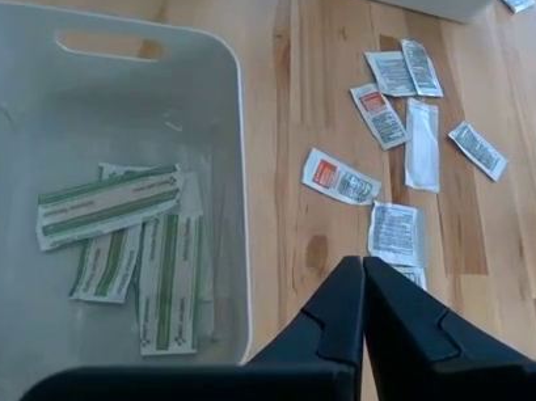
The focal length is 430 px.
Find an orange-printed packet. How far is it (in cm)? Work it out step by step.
Location: (328, 177)
Opposite edges: (306, 164), (374, 198)
Apparent size = sqrt((374 - 306)^2 + (198 - 164)^2) = 76 px
Real size ≈ 6.1 cm
Depth = focal length * real size / apparent size = 430 * 6.1 / 76 = 34.5 cm
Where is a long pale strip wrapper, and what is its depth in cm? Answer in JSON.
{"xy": [98, 207], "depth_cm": 26.1}
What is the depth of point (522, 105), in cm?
44.8
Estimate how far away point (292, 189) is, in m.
0.32
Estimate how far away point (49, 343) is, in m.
0.23
